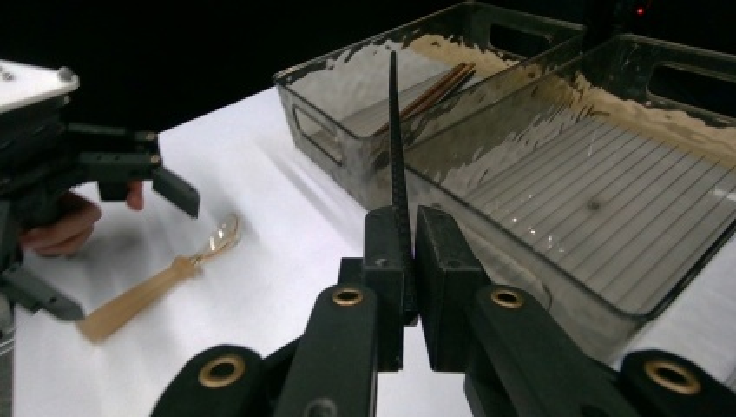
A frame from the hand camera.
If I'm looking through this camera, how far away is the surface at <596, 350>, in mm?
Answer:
That's 173 mm.
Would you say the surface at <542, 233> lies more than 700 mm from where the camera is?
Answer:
No.
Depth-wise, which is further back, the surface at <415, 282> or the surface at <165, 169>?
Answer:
The surface at <165, 169> is the more distant one.
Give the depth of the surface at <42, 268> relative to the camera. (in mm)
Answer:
I'd estimate 319 mm.
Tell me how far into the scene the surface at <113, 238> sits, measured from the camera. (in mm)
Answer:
It's 334 mm away.
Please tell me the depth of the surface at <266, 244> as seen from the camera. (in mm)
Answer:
Its depth is about 306 mm.
